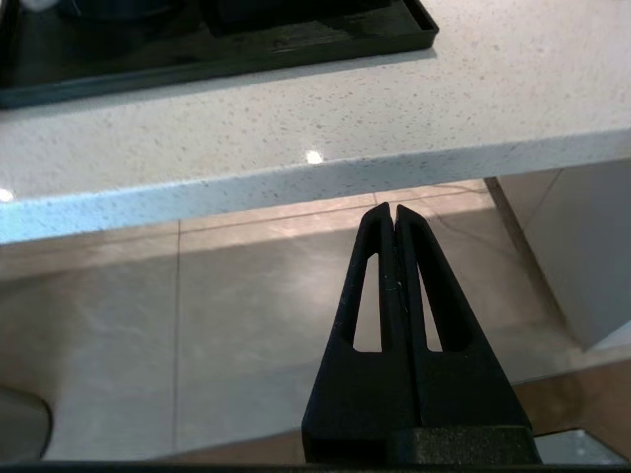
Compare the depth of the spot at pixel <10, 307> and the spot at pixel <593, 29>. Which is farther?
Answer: spot at pixel <10, 307>
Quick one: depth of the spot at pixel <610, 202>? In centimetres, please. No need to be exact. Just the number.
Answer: 85
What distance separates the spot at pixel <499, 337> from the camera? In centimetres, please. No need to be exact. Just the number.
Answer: 113
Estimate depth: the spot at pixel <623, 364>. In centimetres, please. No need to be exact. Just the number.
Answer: 107
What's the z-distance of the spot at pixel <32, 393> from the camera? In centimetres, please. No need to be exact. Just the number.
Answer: 111
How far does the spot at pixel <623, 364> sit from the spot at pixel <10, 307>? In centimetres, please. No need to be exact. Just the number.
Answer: 170
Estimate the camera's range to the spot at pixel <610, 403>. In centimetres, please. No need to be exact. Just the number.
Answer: 103
